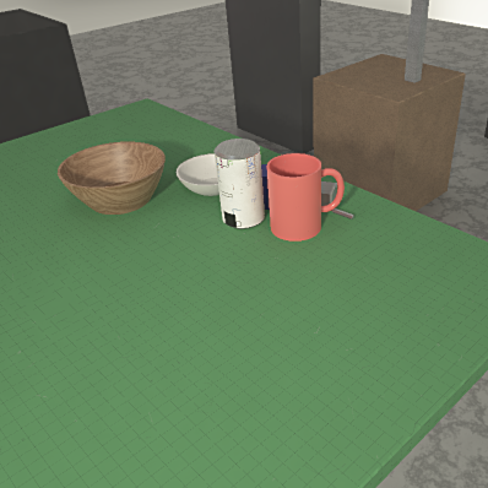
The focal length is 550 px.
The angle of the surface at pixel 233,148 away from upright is 90°.
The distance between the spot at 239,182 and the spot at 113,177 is 292 mm.
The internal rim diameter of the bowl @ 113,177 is 159 mm.
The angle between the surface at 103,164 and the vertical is 28°.
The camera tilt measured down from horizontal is 34°.
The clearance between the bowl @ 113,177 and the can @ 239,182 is 107 mm.
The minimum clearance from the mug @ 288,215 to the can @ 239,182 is 14 mm.
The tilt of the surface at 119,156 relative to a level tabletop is 65°.
